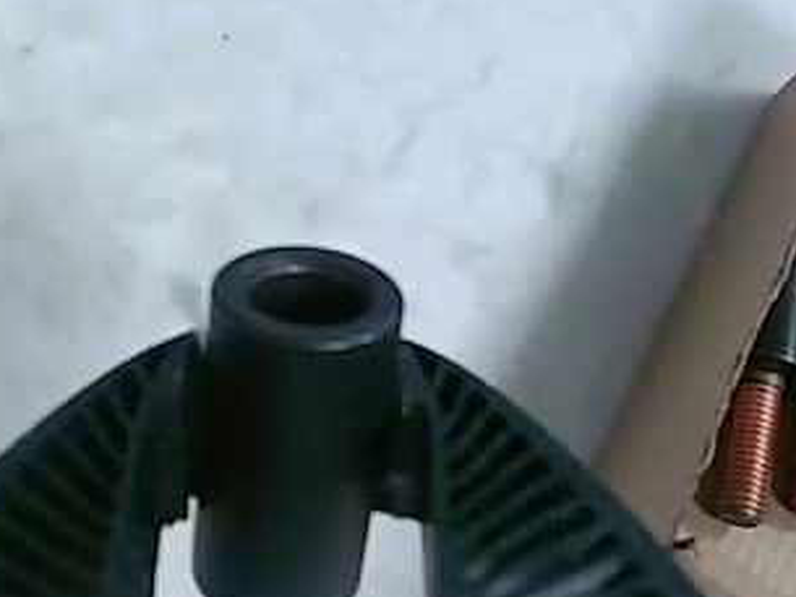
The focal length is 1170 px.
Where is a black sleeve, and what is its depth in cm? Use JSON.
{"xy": [296, 454], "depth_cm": 12.3}
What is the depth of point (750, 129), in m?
0.279
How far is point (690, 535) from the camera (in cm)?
21.4
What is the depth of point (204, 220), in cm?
22.6
